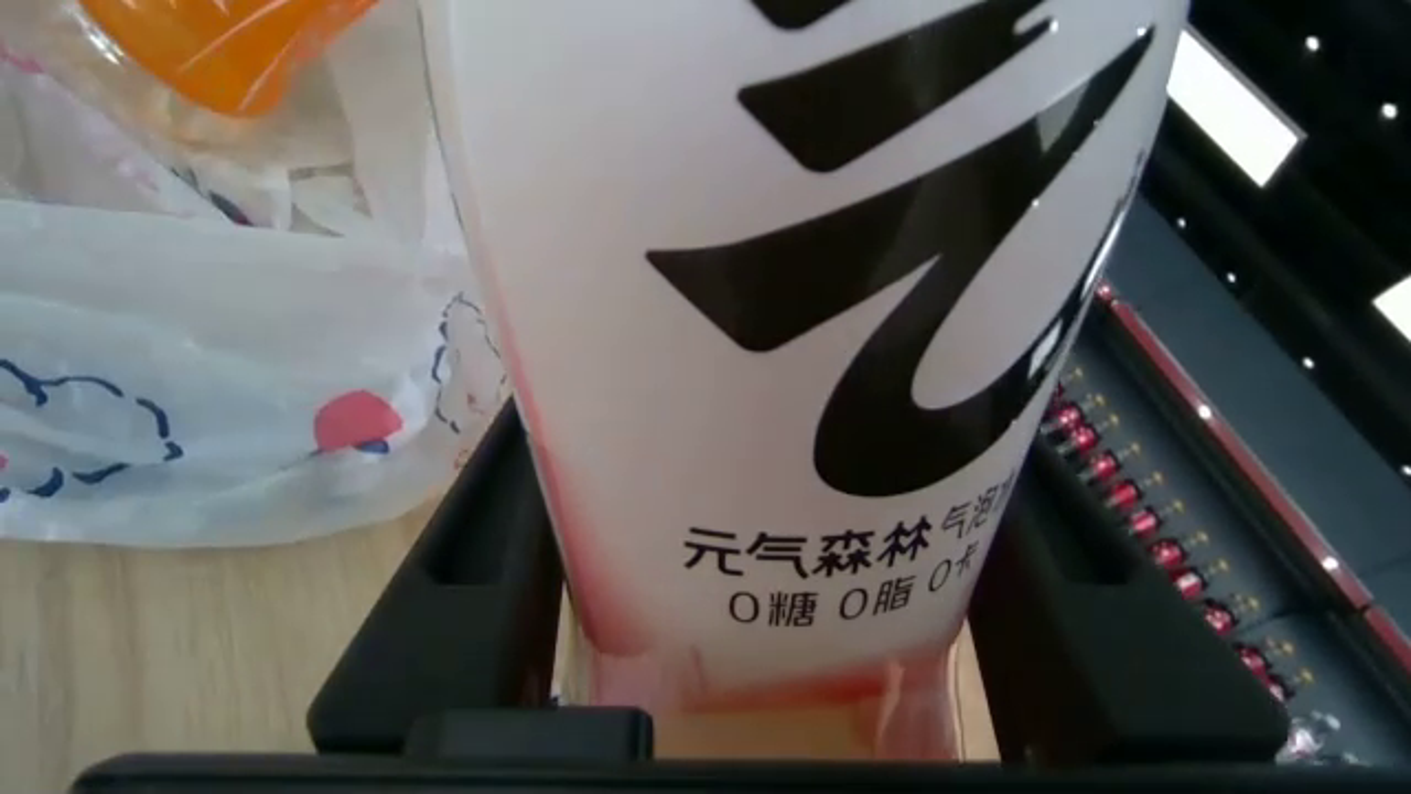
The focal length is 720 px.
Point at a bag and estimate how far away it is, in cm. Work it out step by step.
Pixel: (252, 376)
Edges: (237, 542), (256, 230)
Apparent size = sqrt((256 - 237)^2 + (542 - 230)^2) = 313 px
Real size: about 7.4 cm
Distance from the camera = focal length * real size / apparent size = 720 * 7.4 / 313 = 17.0 cm
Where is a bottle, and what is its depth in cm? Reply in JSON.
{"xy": [1105, 464], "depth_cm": 172.0}
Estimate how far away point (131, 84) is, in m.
0.225
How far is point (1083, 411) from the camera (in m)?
1.775
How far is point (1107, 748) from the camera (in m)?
0.063
